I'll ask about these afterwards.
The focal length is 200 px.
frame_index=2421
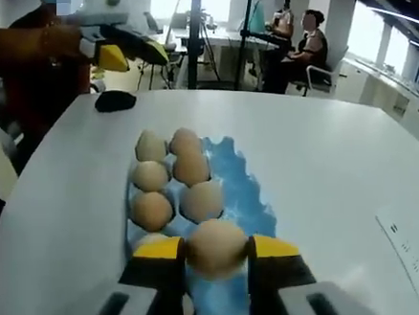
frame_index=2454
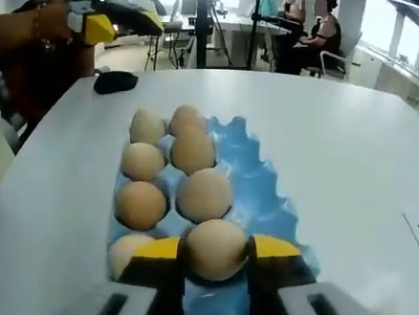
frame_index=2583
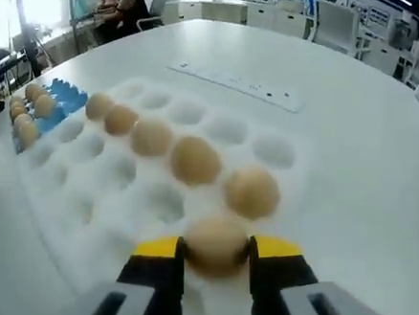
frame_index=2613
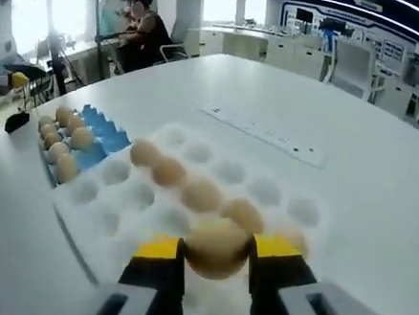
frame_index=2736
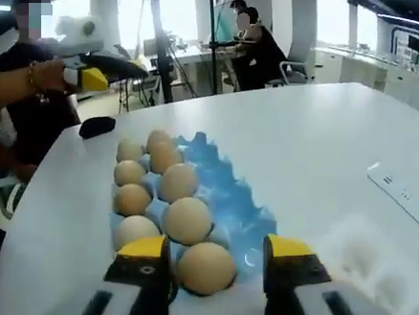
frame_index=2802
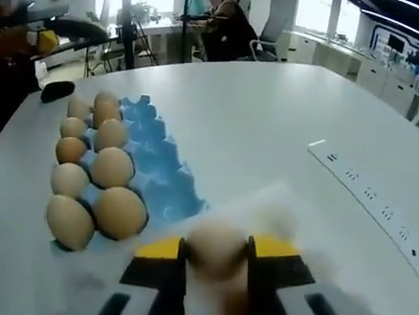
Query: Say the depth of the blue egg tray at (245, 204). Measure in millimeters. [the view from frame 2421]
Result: 219 mm
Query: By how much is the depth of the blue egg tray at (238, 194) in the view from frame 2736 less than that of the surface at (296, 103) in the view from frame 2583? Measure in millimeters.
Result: 95 mm
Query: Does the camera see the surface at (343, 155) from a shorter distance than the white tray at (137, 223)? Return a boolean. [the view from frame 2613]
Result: false
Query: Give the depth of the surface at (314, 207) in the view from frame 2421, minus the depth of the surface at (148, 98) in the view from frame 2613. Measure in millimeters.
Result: -251 mm
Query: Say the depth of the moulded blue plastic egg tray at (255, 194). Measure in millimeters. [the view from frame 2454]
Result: 176 mm
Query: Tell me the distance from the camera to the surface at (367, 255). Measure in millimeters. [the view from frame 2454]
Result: 142 mm
